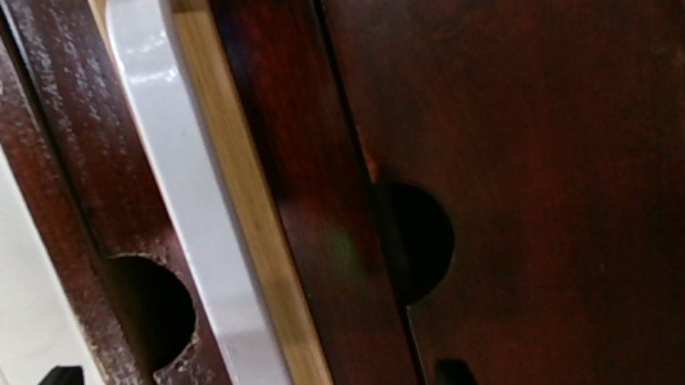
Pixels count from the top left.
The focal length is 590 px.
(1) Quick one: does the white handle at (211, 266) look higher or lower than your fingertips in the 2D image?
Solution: higher
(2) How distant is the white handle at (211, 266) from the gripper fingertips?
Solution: 3.4 cm
